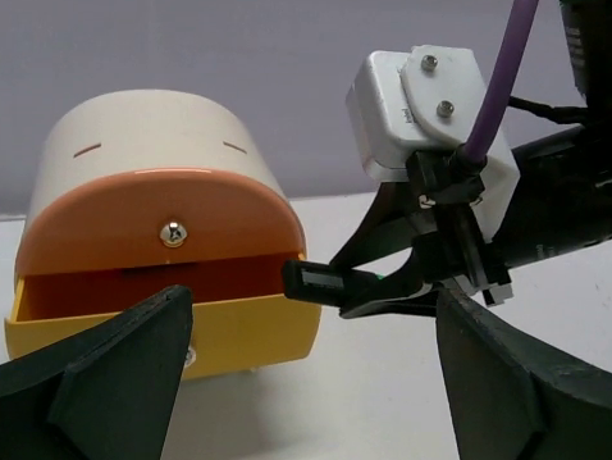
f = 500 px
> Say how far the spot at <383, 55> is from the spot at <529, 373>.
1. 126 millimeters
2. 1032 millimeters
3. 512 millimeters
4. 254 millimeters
1
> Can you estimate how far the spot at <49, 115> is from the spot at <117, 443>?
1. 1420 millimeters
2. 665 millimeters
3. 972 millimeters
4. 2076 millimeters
2
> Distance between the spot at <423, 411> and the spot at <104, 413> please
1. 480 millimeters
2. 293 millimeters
1
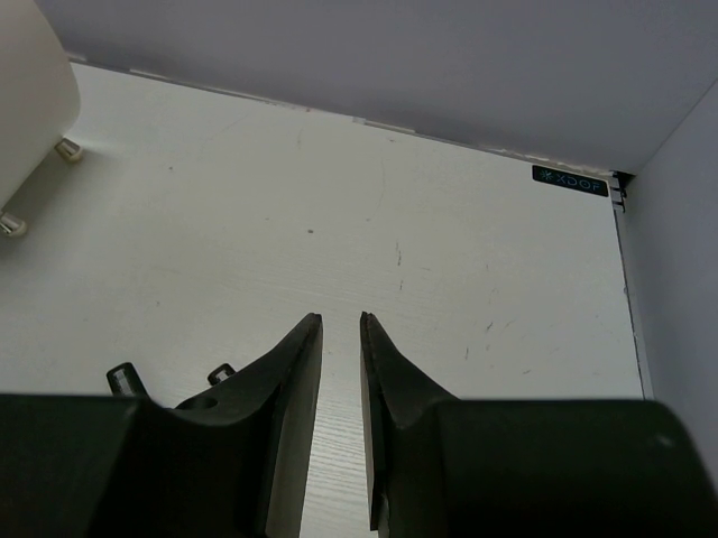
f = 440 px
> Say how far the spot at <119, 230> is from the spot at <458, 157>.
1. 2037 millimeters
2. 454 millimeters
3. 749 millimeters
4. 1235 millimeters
2
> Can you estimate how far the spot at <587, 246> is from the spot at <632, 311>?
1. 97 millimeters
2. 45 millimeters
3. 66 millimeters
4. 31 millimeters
1
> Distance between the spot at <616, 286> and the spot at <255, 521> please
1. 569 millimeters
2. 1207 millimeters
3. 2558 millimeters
1
